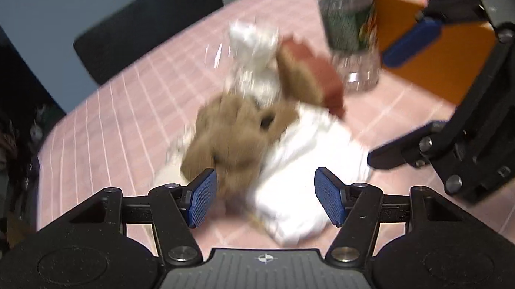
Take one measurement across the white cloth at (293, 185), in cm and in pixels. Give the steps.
Actual size ≈ 11.3 cm
Endpoints: (260, 223), (346, 127)
Size in pixels = √((346 − 260)² + (223 − 127)²) = 129 px
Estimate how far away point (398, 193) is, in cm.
21.7
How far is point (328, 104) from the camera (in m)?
0.250
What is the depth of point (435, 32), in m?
0.137
